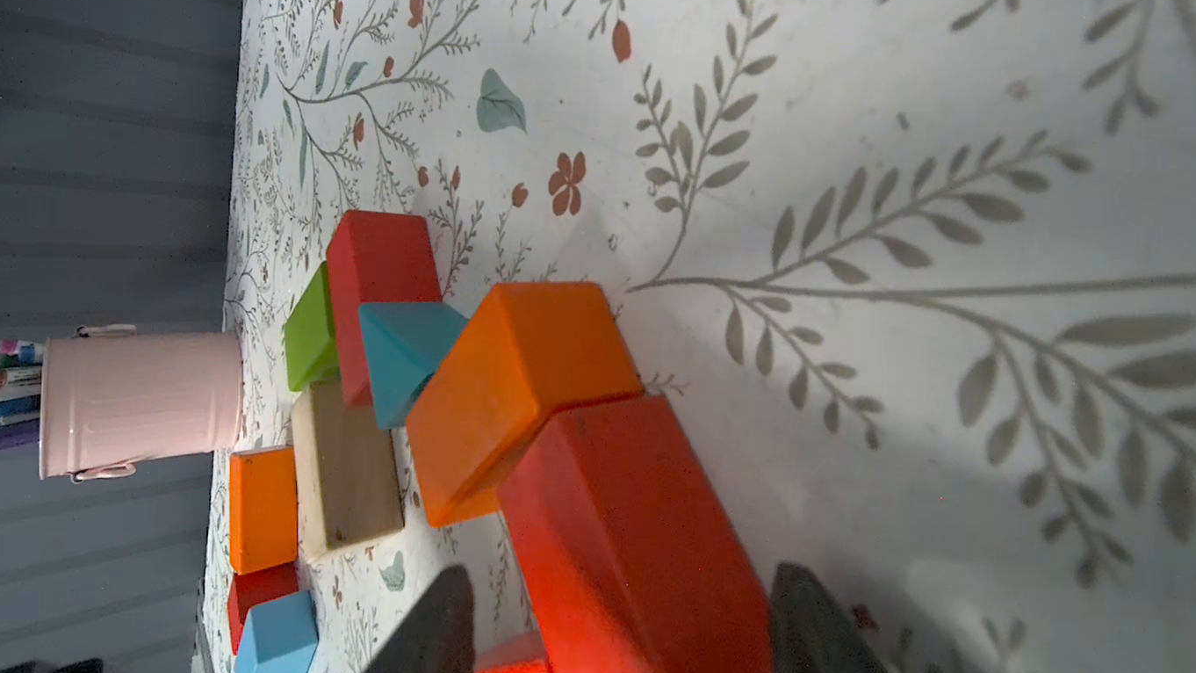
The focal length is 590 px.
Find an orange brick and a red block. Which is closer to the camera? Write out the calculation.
Orange brick: pixel (536, 357), depth ≈ 12.1 cm
Red block: pixel (648, 595), depth ≈ 9.7 cm
Compare the depths: 9.7 < 12.1
Answer: red block
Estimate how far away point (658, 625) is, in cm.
9.5
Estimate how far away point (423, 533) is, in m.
0.222
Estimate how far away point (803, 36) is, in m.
0.105
